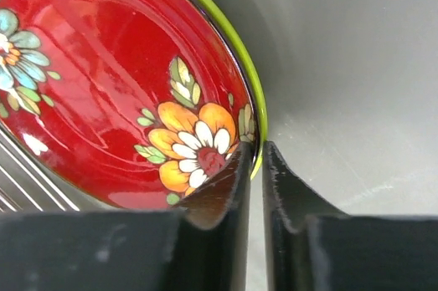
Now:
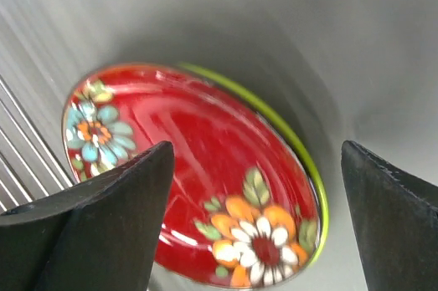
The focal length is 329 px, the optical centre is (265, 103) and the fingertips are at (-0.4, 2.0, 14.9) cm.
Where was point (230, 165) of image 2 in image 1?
[153, 60]
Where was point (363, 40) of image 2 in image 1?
out of view
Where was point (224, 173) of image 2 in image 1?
[149, 72]
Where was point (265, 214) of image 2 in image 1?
[201, 116]
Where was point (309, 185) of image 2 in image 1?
[236, 64]
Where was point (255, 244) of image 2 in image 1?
[201, 158]
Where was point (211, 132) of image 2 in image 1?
[128, 19]
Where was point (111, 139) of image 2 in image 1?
[21, 56]
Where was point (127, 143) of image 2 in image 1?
[39, 59]
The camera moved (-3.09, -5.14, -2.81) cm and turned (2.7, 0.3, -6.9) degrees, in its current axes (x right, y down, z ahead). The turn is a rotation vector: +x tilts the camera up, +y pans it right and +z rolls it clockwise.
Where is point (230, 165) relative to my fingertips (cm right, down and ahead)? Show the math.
Same point in image 1: (153, 60)
Lens distortion: small
With the camera's turn undone = (153, 60) rotated by (-2.7, -0.3, 6.9) degrees = (157, 62)
Parallax in y = 62 − 165 = -103 px
Pixels from centre = 62 − 103 = -41 px
Depth = (focal length × move down − pixels from centre × move ahead) ÷ parallax = (329 × (-5.14) − (-41) × (-2.81)) ÷ (-103) = (-1691.06 − 115.21) ÷ (-103) = -1806.27 ÷ (-103) = 17.5 cm
Right of the camera = (x − centre x) × depth ÷ focal length = (230 − 265) × 17.5 ÷ 329 = -1.9 cm
Down from the camera = (y − centre y) × depth ÷ focal length = (165 − 103) × 17.5 ÷ 329 = 3.3 cm
From the fingertips = (right, down, depth) − fingertips = (-1.9, 3.3, 17.5) − (-0.4, 2.0, 14.9) = (-1.5, 1.3, 2.6) cm
Between the fingers? no
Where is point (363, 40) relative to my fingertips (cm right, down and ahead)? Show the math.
Same point in image 1: out of view, so can't triangulate
Depth ≈ 13.2 cm
Right of the camera = (x − centre x) × depth ÷ focal length = (363 − 265) × 13.2 ÷ 329 = 3.9 cm
Down from the camera = (y − centre y) × depth ÷ focal length = (40 − 103) × 13.2 ÷ 329 = -2.5 cm
From the fingertips = (right, down, depth) − fingertips = (3.9, -2.5, 13.2) − (-0.4, 2.0, 14.9) = (4.3, -4.5, -1.7) cm
Between the fingers? no
